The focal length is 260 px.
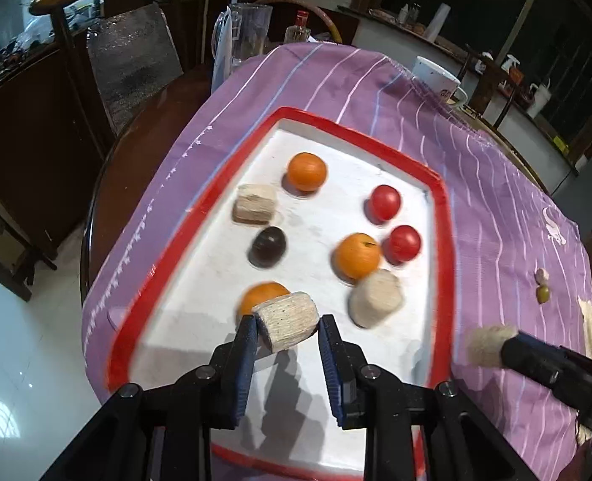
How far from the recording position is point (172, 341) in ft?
0.475

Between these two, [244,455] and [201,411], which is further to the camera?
[244,455]

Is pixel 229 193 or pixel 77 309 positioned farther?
pixel 77 309

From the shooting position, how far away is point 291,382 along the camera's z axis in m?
0.147

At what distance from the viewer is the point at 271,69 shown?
286mm

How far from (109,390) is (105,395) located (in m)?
0.066

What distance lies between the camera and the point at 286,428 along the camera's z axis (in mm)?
130

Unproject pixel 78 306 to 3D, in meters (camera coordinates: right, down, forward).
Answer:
(-0.891, 0.257, 0.762)

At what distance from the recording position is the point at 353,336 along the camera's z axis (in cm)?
17.2

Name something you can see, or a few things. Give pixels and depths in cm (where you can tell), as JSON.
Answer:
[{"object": "white cup", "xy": [437, 78], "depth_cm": 36.1}, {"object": "small green olive-like fruit", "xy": [544, 294]}]

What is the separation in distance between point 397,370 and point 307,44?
41.3cm

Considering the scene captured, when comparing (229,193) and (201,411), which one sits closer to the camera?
(201,411)

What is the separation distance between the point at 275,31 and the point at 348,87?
0.399 meters

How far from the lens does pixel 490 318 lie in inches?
8.26

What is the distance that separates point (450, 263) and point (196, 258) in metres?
0.209

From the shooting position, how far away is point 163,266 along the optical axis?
147 millimetres

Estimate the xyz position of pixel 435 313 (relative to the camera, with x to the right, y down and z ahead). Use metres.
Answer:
(0.117, 0.059, 0.188)

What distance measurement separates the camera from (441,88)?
0.376 m
